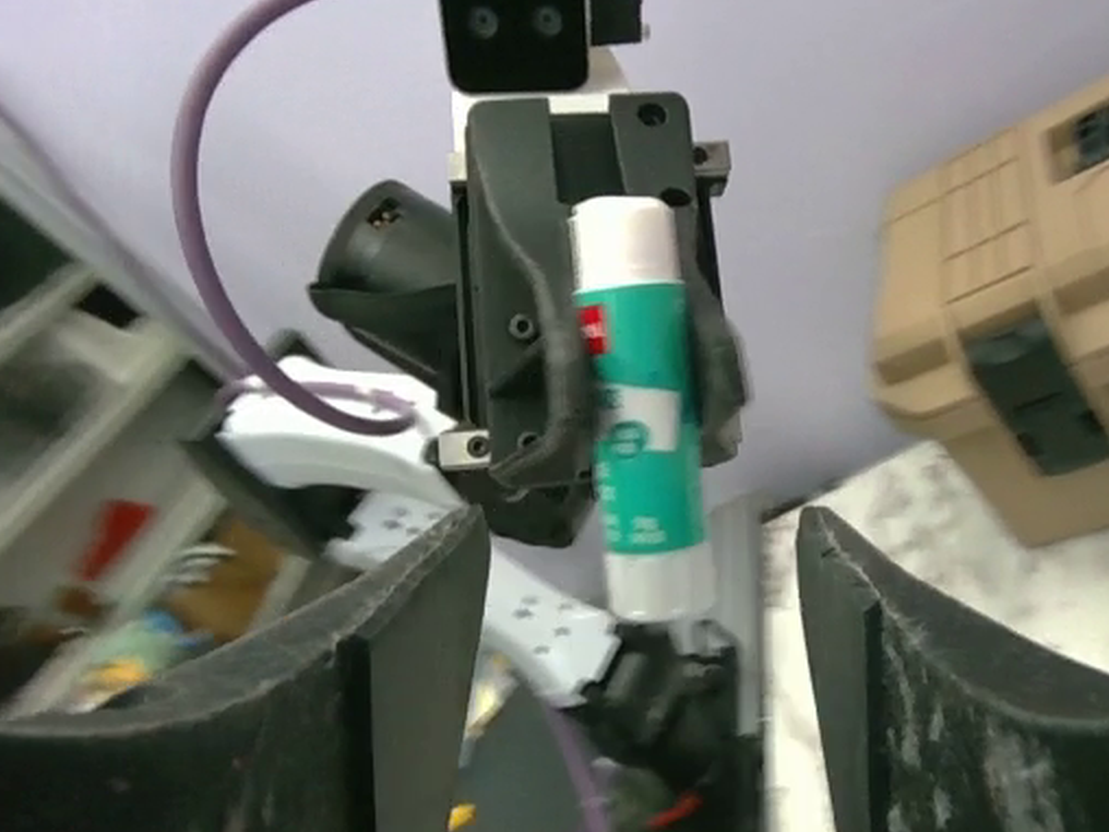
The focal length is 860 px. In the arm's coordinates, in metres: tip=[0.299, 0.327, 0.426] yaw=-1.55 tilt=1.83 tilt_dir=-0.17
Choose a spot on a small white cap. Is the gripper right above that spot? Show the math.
Small white cap: at (621, 236)
Where the gripper would land: (641, 524)
Gap right in the image ≈ 0.023 m (as if seen from straight overhead; perspective puts the point's pixel left of the landing spot)
Gap up in the image ≈ 0.026 m
Image right, in the arm's axes = (cos(yaw), sin(yaw)) = (cos(-1.55), sin(-1.55)) = (0.021, -1.000)
Image up, in the arm's axes = (-sin(yaw), cos(yaw)) = (1.000, 0.021)
Move = gap right × image right + gap up × image up = 0.023 × (0.021, -1.000) + 0.026 × (1.000, 0.021) = (0.026, -0.022) m
Target = tip + move = (0.299, 0.327) + (0.026, -0.022) = (0.325, 0.305) m
Distance to move = √(0.026² + (-0.022)²) = 0.034 m
Lined up (within 0.02 m)? 0.034 ≥ 0.02, so no
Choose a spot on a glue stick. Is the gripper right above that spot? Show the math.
Glue stick: at (631, 295)
Where the gripper would land: (641, 524)
Gap right in the image ≈ 0.019 m
Gap up in the image ≈ 0.020 m
Image right, in the arm's axes = (cos(yaw), sin(yaw)) = (cos(-1.55), sin(-1.55)) = (0.021, -1.000)
Image up, in the arm's axes = (-sin(yaw), cos(yaw)) = (1.000, 0.021)
Move = gap right × image right + gap up × image up = 0.019 × (0.021, -1.000) + 0.020 × (1.000, 0.021) = (0.020, -0.019) m
Target = tip + move = (0.299, 0.327) + (0.020, -0.019) = (0.319, 0.308) m
Distance to move = √(0.020² + (-0.019)²) = 0.028 m
Lined up (within 0.02 m)? 0.028 ≥ 0.02, so no
